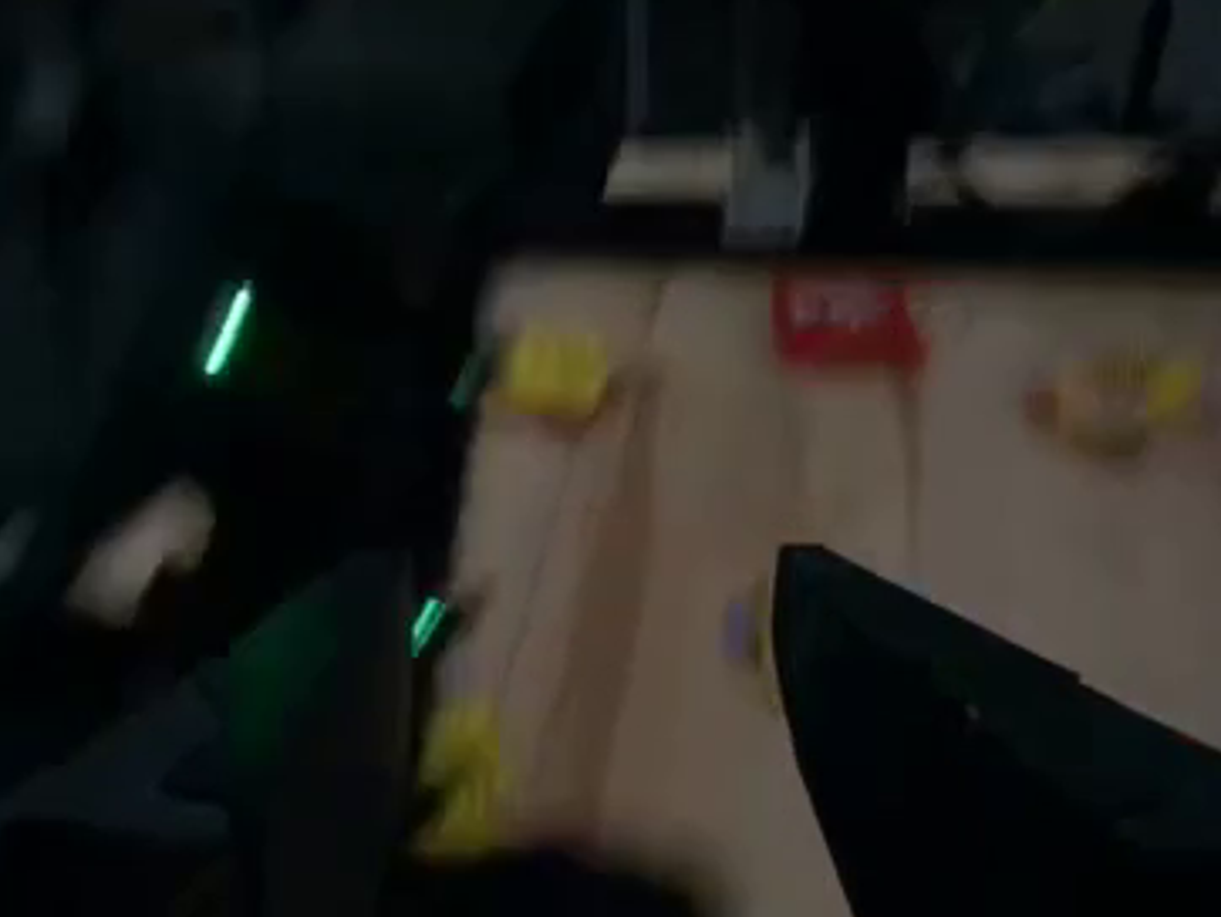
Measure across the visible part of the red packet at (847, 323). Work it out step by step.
Real span ≈ 7.8 cm
Endpoints: (774, 323), (912, 323)
Span in the image = 912 − 774 = 138 px
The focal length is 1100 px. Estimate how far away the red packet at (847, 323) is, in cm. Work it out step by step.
Distance = focal length × real span / span in the image = 1100 × 7.8 / 138 = 62.2 cm
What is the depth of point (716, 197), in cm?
76.9
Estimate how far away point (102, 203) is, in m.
0.185
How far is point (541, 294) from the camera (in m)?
0.711
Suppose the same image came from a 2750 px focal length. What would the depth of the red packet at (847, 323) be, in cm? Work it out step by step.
Distance = focal length × real span / span in the image = 2750 × 7.8 / 138 = 155.4 cm
